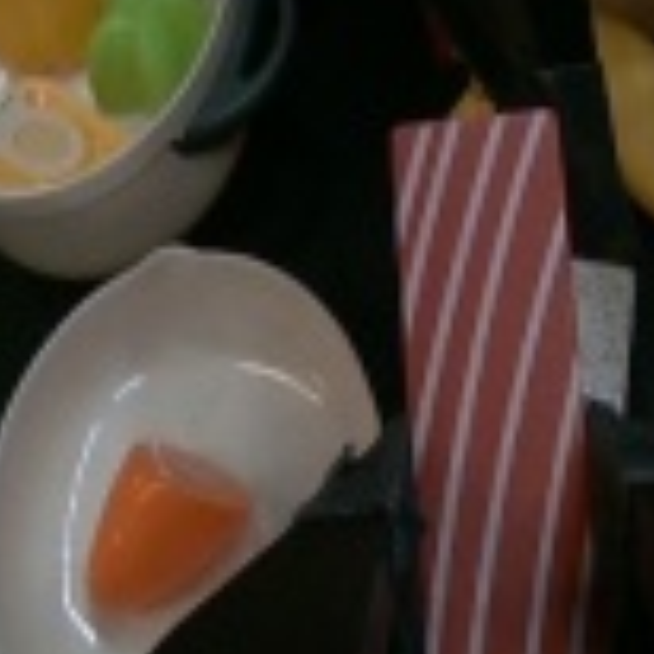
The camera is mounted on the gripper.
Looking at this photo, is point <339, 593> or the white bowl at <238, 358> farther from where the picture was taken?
The white bowl at <238, 358>.

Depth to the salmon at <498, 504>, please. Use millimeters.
124 millimeters.

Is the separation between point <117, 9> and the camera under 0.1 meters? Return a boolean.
False

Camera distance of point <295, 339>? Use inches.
11.6 inches.

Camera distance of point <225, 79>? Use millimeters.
298 millimeters.

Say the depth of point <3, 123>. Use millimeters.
344 millimeters.

